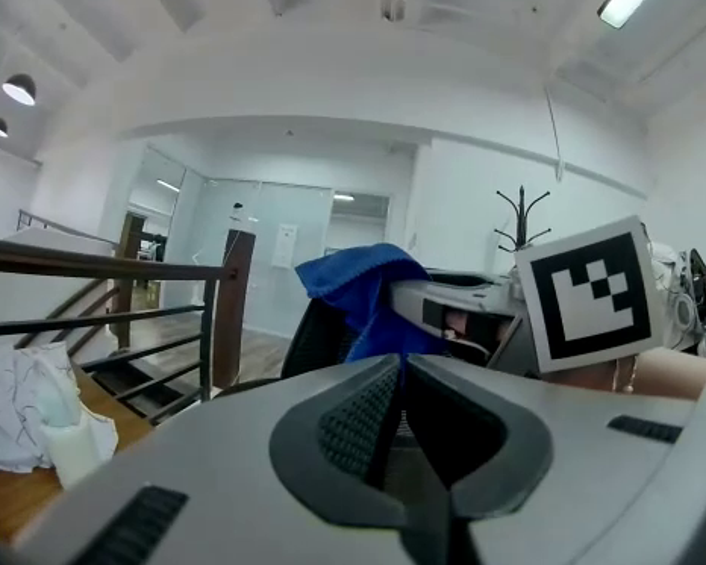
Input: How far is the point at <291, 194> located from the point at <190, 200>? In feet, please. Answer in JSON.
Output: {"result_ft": 6.0}
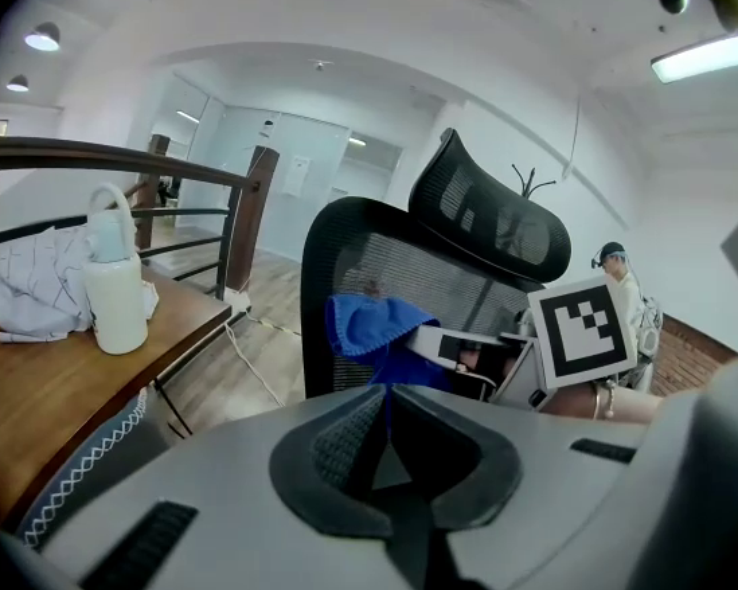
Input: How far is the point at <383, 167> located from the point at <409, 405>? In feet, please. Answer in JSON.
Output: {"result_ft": 12.0}
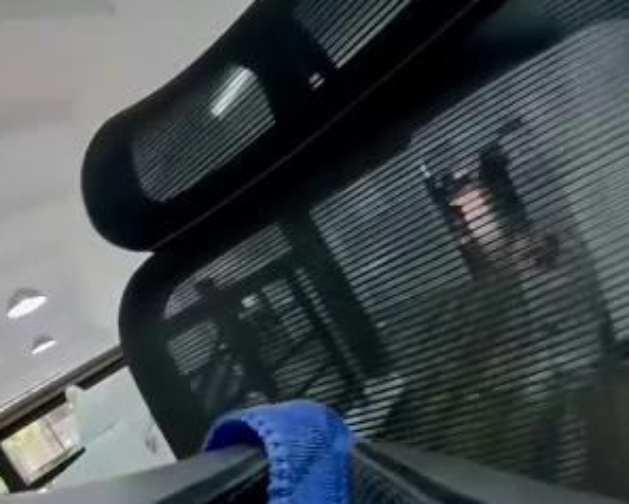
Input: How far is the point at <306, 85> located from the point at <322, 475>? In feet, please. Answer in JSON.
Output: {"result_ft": 0.7}
